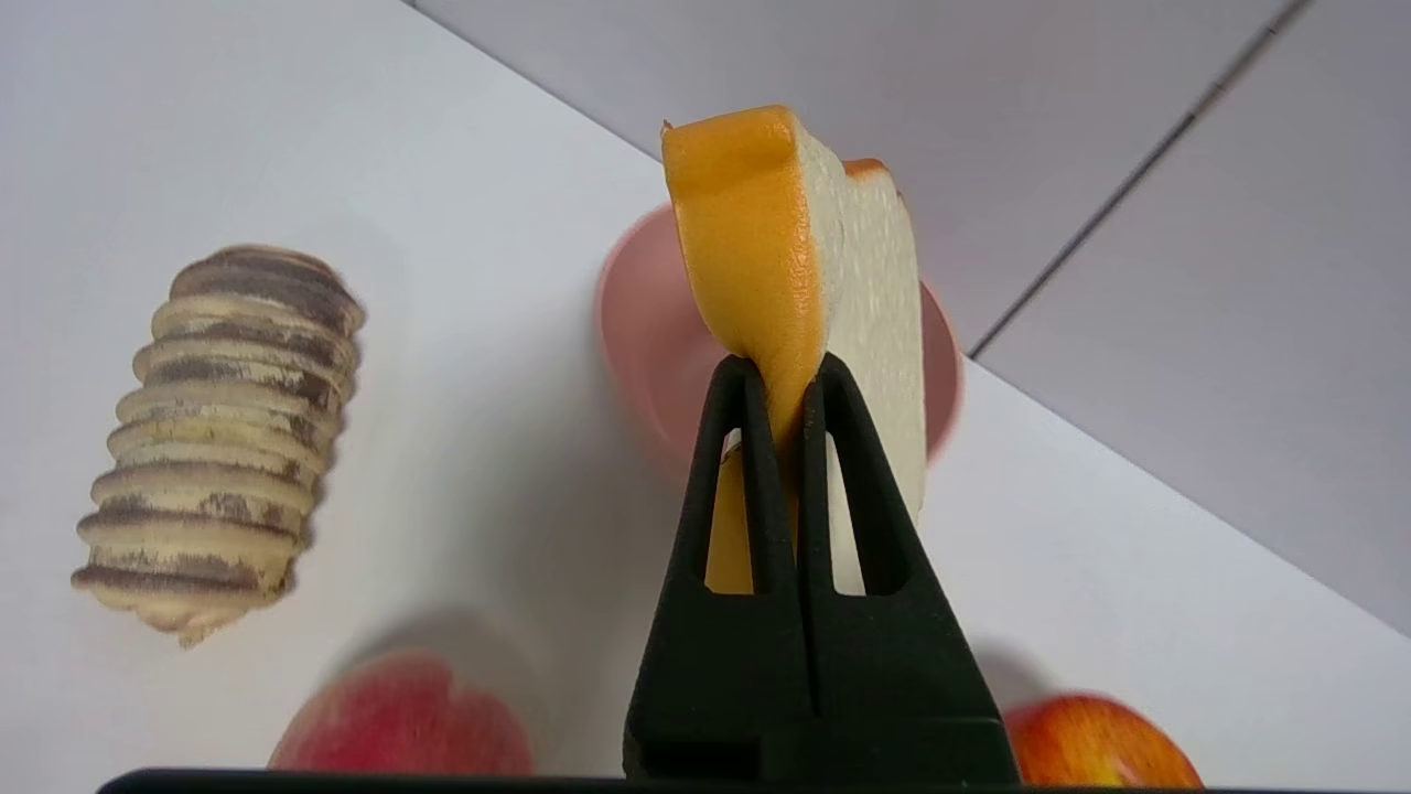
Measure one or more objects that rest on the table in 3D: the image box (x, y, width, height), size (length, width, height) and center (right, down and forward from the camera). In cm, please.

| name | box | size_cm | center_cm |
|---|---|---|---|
| brown striped bread roll | [72, 245, 292, 401] | [13.8, 6.6, 5.7] | [-17.2, 1.5, 26.4] |

